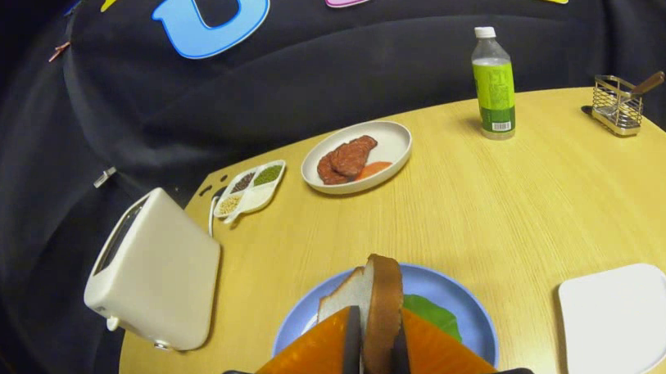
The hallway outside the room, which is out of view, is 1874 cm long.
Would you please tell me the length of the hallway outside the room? The hallway outside the room is 1874 cm long.
Please compute the straight-line distance between the blue plate at (474, 313) and pixel (381, 250). Measure in centimetres. 14.0
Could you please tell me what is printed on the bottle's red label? The bottle's label is green, not red.
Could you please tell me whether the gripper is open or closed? Closed around some bread
From the camera, how far is the blue plate at (474, 313) in centimetres? 17.9
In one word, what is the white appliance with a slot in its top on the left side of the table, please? Toaster
